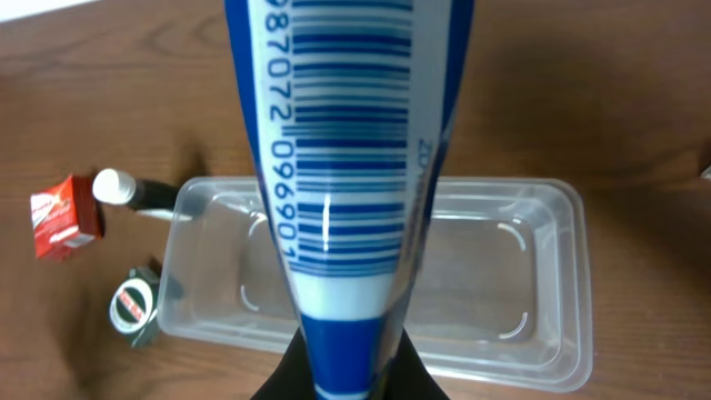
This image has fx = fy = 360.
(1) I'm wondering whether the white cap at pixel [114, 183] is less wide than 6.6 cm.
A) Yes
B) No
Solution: A
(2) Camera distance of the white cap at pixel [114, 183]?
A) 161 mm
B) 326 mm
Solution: B
